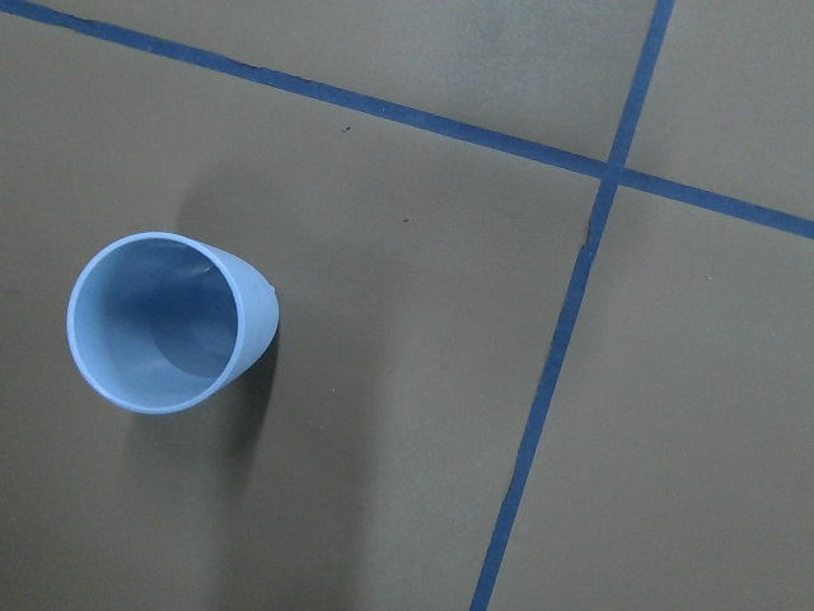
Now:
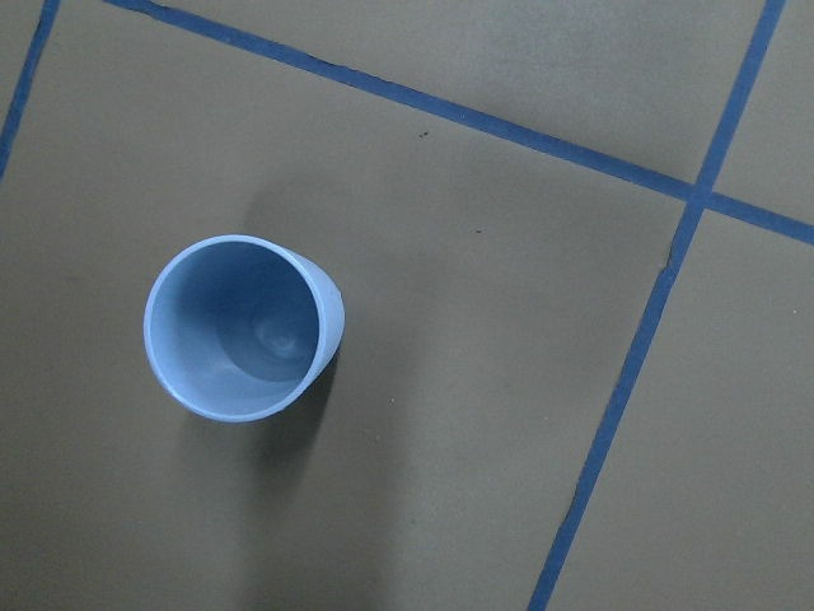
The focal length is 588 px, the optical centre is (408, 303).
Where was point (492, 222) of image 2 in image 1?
[418, 210]
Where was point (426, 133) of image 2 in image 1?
[349, 128]
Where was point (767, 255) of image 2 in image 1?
[680, 225]
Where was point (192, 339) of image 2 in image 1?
[123, 339]
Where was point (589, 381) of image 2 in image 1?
[521, 357]
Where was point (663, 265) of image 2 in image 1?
[583, 241]
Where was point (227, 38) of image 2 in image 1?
[148, 47]
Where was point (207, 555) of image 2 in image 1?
[162, 555]
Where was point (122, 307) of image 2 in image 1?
[62, 316]
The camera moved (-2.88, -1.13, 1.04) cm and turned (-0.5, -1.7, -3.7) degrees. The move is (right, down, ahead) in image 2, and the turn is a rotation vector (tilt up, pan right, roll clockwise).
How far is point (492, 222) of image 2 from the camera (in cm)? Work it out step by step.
Same point in image 1: (418, 210)
Lens distortion: small
With the camera's turn undone = (418, 210) rotated by (0.5, 1.7, 3.7) degrees = (442, 206)
Shift in x = 442 - 492 = -50 px
Pixels from centre = 442 - 408 = 34 px
Depth = (focal length · move right - pixels from centre · move ahead) / shift = (588 · (-2.88) - 34 · 1.04) / (-50) = (-1693.44 - 35.36) / (-50) = -1728.8 / (-50) = 34.6 cm
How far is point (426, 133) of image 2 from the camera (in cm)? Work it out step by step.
Same point in image 1: (349, 128)
Lens distortion: small
With the camera's turn undone = (349, 128) rotated by (0.5, 1.7, 3.7) degrees = (378, 120)
Shift in x = 378 - 426 = -48 px
Pixels from centre = 378 - 408 = -30 px
Depth = (focal length · move right - pixels from centre · move ahead) / shift = (588 · (-2.88) - (-30) · 1.04) / (-48) = (-1693.44 - (-31.2)) / (-48) = -1662.24 / (-48) = 34.6 cm
